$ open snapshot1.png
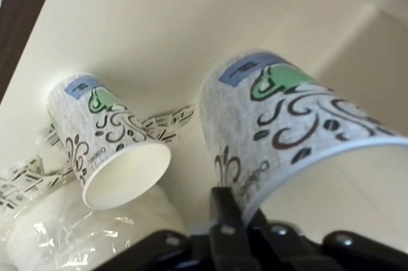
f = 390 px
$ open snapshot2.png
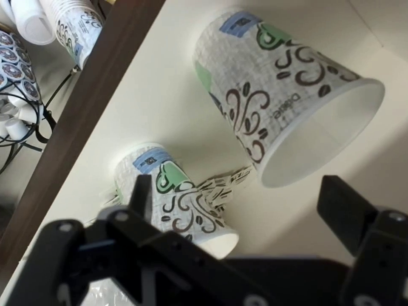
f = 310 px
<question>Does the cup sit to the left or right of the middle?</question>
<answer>Right</answer>
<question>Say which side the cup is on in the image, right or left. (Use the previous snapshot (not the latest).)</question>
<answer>Left</answer>
